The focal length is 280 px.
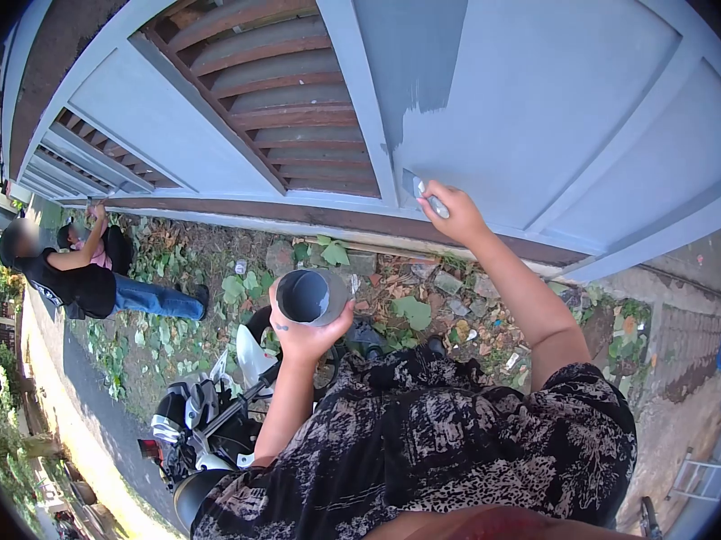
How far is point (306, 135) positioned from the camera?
65.1cm

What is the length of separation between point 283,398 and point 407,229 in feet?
2.97

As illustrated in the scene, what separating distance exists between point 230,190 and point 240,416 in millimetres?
876

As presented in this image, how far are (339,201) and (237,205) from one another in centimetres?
68.7

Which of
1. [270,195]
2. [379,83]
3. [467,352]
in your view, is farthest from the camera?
[467,352]

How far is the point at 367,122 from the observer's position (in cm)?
47.9

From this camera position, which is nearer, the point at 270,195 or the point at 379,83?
the point at 379,83

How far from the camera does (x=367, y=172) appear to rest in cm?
76.9

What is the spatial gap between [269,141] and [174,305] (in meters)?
1.30

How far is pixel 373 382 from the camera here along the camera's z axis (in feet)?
1.36

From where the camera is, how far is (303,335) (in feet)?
1.18

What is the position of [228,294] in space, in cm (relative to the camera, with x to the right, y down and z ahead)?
(-85.9, 16.1, 166.2)

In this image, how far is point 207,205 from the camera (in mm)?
1409

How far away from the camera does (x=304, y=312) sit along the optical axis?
12.50 inches

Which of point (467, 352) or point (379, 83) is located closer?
point (379, 83)

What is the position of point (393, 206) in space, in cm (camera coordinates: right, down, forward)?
(10.4, -20.1, 86.4)

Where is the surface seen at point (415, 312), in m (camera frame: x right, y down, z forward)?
(0.284, 0.219, 1.395)

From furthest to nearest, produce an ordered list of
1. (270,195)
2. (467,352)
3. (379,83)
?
(467,352) → (270,195) → (379,83)

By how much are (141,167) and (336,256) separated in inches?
43.15

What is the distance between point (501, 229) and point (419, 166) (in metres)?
0.38

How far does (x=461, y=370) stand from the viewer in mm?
414

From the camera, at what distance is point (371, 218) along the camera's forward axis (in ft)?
3.63
